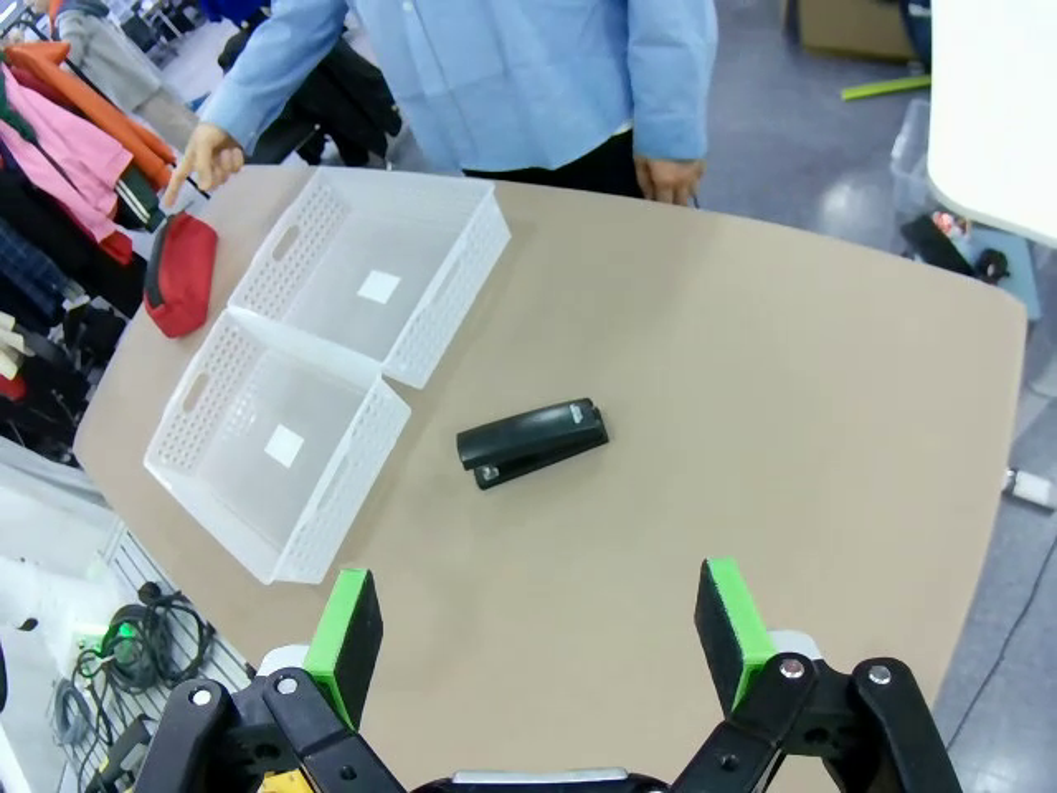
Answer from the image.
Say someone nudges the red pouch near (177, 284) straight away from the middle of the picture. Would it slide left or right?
left
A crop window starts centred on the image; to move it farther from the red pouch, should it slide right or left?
right
